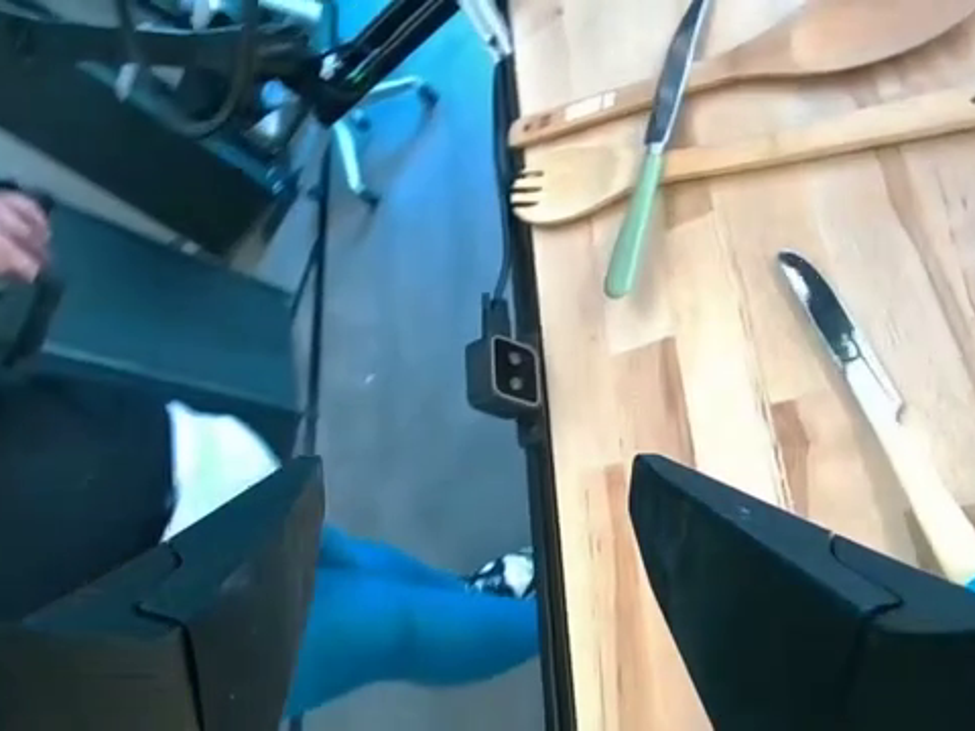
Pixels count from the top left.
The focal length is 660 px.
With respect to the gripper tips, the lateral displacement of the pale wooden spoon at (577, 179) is 4.0in to the right.
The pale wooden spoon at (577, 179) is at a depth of 18.8in.
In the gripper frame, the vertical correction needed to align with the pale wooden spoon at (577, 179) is 0.6in up.
